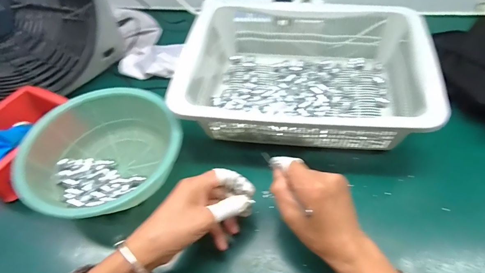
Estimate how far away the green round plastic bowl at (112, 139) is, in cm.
37.4
